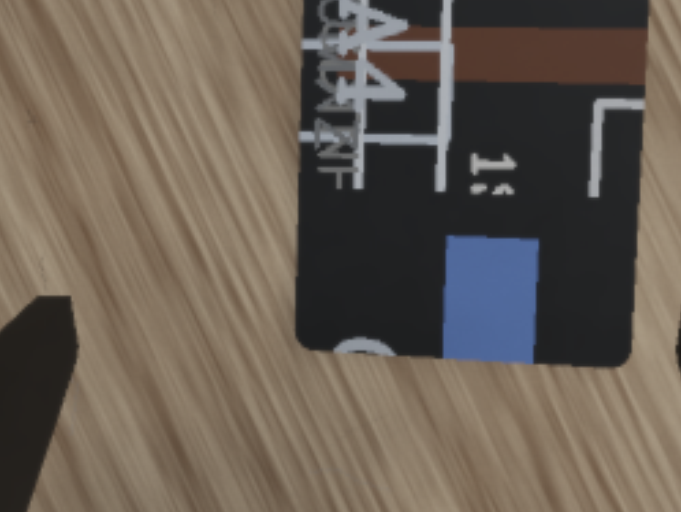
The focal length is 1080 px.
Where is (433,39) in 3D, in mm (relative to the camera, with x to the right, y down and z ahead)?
(15, -34, 171)

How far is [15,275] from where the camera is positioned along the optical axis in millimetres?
187

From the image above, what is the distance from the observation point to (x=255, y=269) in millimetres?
180

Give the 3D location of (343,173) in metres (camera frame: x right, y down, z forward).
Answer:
(0.000, -0.013, 0.175)

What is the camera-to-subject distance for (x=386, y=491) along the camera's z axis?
0.588 feet

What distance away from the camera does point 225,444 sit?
0.602 ft

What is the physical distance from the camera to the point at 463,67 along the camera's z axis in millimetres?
170

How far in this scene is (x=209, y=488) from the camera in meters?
0.185

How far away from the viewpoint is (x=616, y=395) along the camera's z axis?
0.563 feet

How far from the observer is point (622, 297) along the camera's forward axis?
169mm
